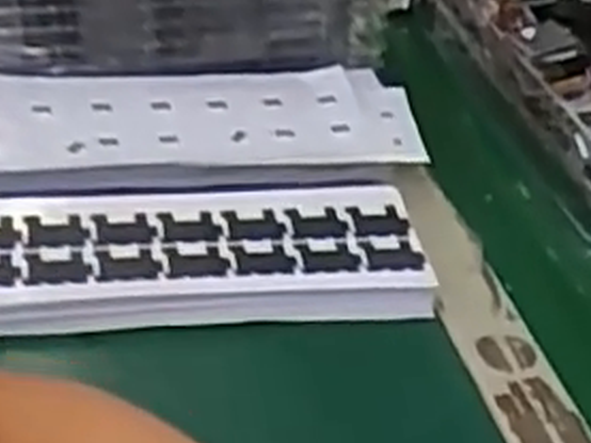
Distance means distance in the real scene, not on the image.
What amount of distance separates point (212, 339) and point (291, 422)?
5.4cm

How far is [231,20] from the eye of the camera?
73.1 centimetres

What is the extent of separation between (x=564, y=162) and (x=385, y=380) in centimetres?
22.3

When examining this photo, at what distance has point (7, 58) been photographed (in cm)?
71.5

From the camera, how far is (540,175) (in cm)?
76.6

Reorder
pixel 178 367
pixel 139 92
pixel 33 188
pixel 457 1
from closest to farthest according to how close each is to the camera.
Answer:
pixel 178 367 → pixel 33 188 → pixel 139 92 → pixel 457 1

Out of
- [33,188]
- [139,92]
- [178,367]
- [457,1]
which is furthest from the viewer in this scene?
[457,1]

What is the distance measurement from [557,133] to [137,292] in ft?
1.033

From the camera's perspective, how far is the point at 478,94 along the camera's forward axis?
2.771 feet

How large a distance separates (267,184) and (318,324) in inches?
4.35

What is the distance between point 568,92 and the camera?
76.5cm

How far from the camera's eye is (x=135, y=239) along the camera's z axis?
59.9cm

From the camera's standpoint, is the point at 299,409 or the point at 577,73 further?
the point at 577,73

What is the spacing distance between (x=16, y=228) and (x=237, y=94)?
0.172 m

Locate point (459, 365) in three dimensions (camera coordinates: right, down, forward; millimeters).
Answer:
(77, 68, 559)

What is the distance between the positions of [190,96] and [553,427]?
29.6 centimetres

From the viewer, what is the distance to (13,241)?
59.2 cm

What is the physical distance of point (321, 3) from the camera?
74.9 cm

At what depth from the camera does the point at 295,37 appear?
747mm

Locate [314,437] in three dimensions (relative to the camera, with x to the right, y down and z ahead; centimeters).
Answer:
(0.9, 10.3, 56.6)

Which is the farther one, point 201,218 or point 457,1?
point 457,1

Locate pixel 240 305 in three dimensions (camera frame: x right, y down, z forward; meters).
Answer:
(-0.026, 0.040, 0.571)
